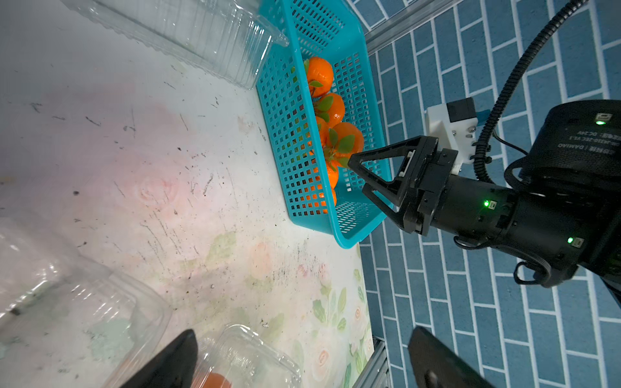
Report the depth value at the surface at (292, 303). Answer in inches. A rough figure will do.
Maybe 14 in.
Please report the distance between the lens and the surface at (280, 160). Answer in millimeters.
About 334 mm.
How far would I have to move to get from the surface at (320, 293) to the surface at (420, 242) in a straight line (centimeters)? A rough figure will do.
The distance is about 29 cm.
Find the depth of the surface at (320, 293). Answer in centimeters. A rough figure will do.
Looks like 41 cm.
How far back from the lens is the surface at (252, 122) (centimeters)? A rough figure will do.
About 32 cm.
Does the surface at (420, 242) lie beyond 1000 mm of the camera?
No.
